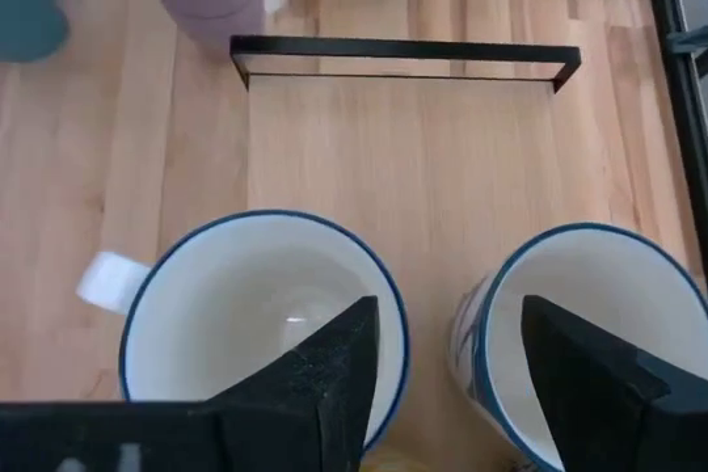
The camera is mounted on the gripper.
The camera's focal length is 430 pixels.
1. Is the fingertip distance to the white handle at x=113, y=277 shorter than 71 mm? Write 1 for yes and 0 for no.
0
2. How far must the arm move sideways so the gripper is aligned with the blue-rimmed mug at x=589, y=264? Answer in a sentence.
To be in line with the blue-rimmed mug at x=589, y=264, the fingertips should slide 52 mm right.
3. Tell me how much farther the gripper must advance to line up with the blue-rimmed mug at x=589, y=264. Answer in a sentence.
For the fingertips to be even with the blue-rimmed mug at x=589, y=264, the arm must advance 44 mm.
